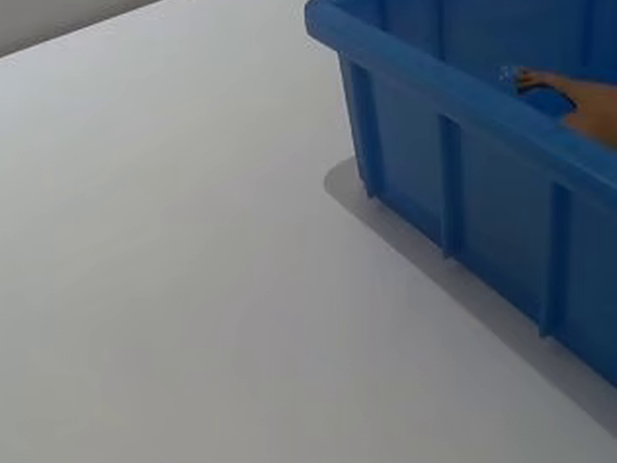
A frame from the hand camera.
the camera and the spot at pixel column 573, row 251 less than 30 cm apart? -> yes
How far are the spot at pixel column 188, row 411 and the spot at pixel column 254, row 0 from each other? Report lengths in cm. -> 29 cm
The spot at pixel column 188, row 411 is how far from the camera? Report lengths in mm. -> 219 mm
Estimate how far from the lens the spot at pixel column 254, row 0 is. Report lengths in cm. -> 45 cm
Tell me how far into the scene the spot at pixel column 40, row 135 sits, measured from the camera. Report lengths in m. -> 0.36 m
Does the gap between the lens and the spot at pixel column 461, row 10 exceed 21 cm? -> yes
